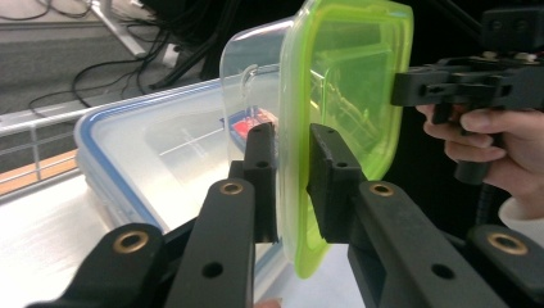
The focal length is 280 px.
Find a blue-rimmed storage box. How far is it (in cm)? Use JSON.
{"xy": [121, 159], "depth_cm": 14.0}
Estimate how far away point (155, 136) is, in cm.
15.4
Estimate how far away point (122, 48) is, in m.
1.529
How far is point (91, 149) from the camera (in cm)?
13.6
